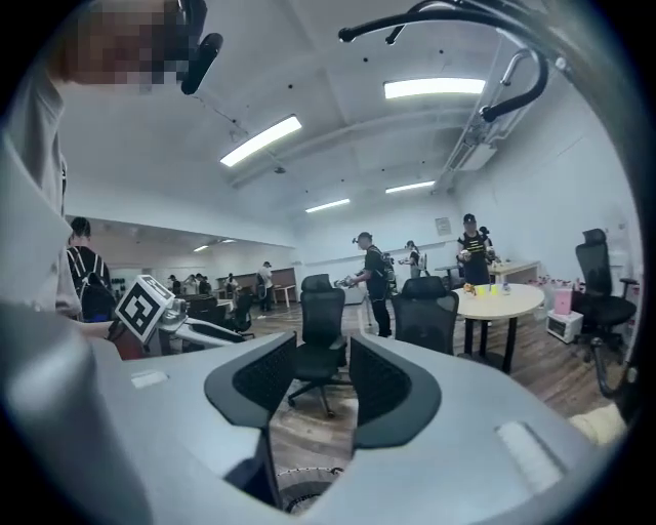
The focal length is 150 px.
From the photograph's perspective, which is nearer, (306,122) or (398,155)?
(306,122)

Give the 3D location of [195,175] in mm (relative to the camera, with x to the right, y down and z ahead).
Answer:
(-2383, -1510, 2110)

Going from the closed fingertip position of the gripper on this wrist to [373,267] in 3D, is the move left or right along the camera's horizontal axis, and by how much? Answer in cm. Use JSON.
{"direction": "right", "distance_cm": 62.9}

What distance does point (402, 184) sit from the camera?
373.7 centimetres

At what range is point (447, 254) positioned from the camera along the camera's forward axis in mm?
3885

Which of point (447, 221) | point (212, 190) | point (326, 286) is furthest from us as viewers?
point (447, 221)

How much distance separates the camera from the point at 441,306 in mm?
946

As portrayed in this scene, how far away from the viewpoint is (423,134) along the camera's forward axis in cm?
216.3

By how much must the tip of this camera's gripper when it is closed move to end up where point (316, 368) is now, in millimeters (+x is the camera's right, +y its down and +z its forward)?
(-71, 789, 934)

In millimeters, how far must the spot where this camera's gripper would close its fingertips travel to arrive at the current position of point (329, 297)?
1394

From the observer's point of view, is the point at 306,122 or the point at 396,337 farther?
the point at 306,122

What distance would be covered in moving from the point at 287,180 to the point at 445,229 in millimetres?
4591

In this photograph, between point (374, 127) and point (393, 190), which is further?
point (393, 190)

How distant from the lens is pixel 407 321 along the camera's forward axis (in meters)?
1.063

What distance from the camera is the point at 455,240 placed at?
12.445 feet

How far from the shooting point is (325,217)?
16.326ft

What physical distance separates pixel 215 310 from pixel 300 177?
10.425ft

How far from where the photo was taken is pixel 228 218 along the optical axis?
285.4 centimetres

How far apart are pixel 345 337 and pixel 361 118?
3.061 meters

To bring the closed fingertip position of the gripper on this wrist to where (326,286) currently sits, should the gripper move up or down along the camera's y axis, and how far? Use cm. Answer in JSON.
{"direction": "down", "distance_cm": 21.6}

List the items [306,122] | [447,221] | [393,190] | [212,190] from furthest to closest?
[447,221] → [393,190] → [212,190] → [306,122]

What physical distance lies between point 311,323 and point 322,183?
3.388 metres

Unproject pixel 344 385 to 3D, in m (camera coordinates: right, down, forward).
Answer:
(0.171, 1.170, 1.197)

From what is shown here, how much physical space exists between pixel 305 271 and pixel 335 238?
4.934ft

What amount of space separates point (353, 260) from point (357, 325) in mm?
2340

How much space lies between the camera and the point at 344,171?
3.340 metres

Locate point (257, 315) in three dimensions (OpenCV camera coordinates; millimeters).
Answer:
(-2048, 1687, 4258)
